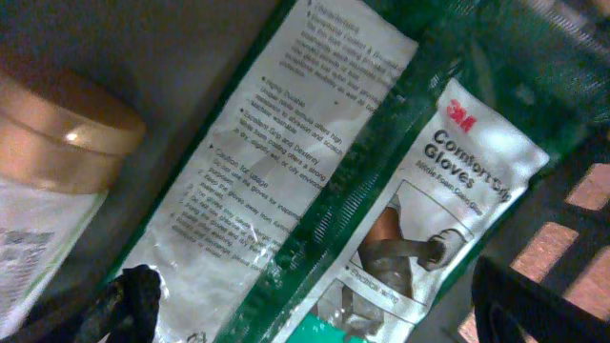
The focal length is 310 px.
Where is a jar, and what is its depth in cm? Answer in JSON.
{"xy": [71, 131], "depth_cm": 9.4}
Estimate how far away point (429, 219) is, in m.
0.130
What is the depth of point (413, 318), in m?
0.132
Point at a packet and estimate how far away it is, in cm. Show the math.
Pixel: (235, 237)
Edges: (226, 91), (441, 281)
Size in pixels = √((441 - 226)² + (281 - 91)²) = 287 px
Physical size ≈ 12.3 cm
Depth = focal length · physical size / size in pixels = 310 · 12.3 / 287 = 13.3 cm
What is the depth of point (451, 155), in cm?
12.7
